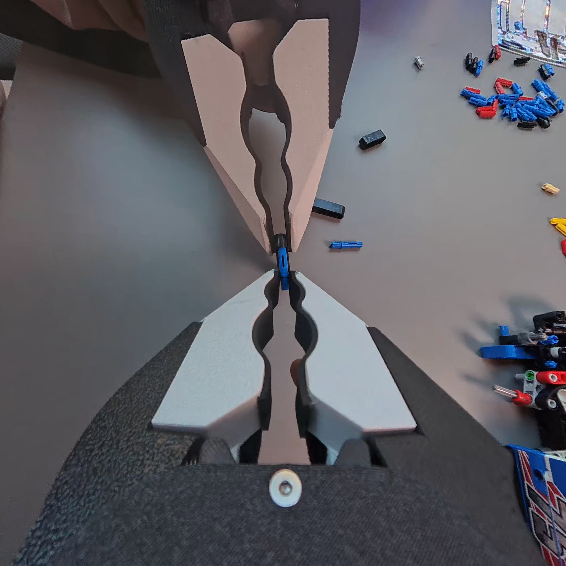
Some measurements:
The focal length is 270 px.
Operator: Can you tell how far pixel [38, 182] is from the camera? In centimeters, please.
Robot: about 20 cm
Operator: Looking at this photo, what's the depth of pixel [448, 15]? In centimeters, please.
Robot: about 31 cm
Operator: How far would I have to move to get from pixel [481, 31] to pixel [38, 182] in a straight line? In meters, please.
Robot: about 0.45 m
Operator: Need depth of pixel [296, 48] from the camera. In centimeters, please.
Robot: about 12 cm
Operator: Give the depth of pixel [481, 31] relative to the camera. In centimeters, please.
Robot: about 31 cm
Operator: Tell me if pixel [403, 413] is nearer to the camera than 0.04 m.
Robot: no
